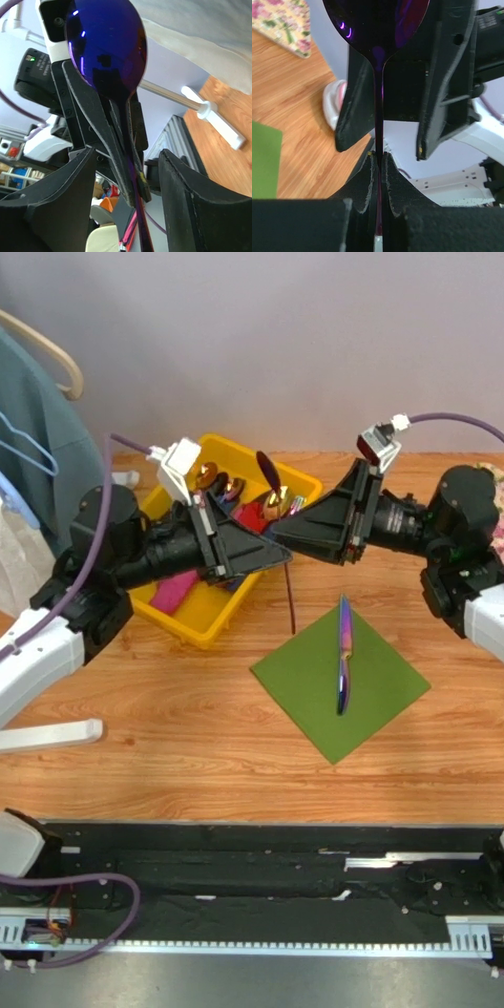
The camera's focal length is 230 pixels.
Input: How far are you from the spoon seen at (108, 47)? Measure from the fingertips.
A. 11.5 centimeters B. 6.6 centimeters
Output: B
